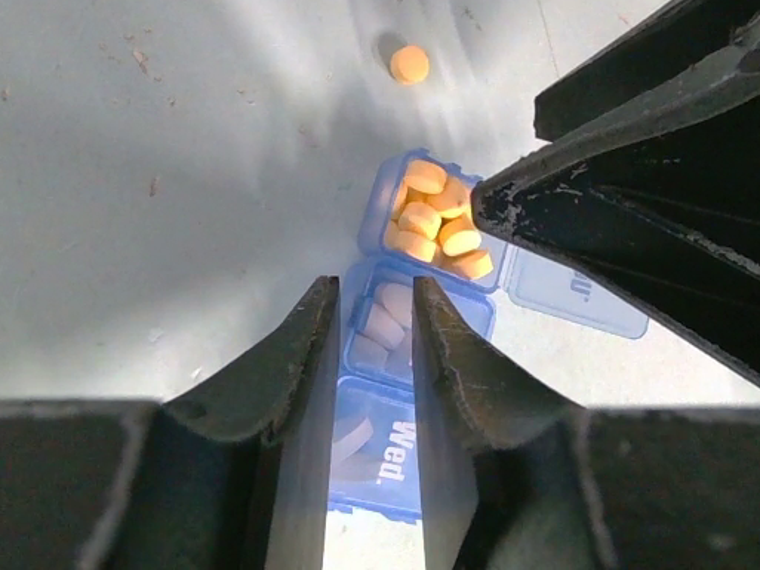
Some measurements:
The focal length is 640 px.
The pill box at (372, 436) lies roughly 0.033 meters from the fingertips.
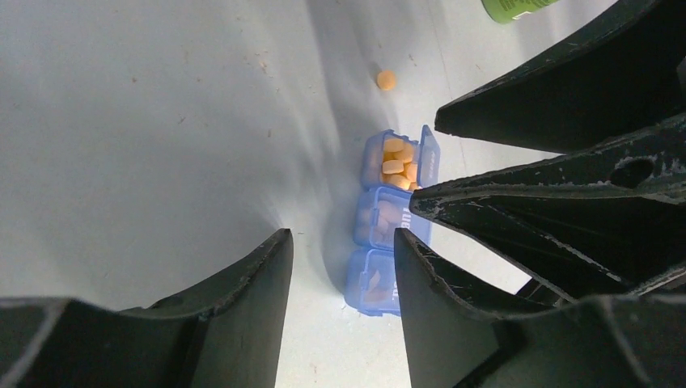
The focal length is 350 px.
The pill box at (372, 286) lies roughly 0.027 meters from the fingertips.
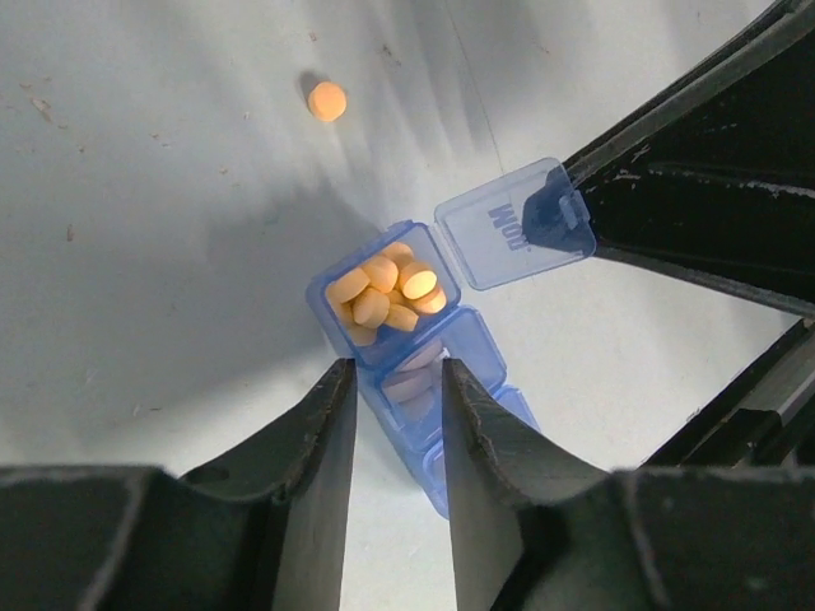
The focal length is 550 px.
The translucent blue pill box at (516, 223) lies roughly 0.052 meters from the fingertips.
